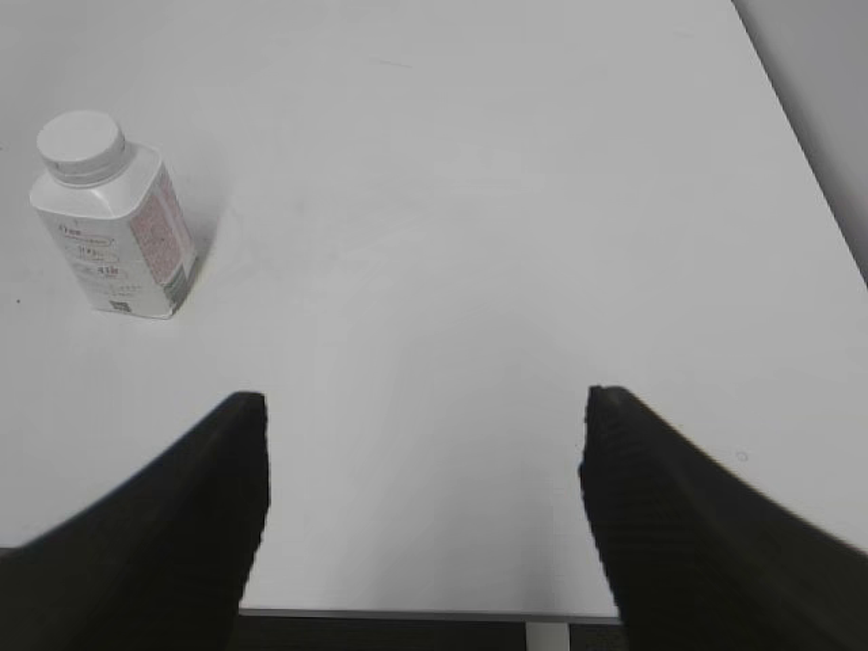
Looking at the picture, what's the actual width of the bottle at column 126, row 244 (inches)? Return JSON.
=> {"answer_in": 2.8}
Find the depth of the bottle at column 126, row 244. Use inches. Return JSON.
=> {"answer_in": 14.3}
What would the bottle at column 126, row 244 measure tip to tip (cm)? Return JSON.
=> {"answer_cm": 12.7}
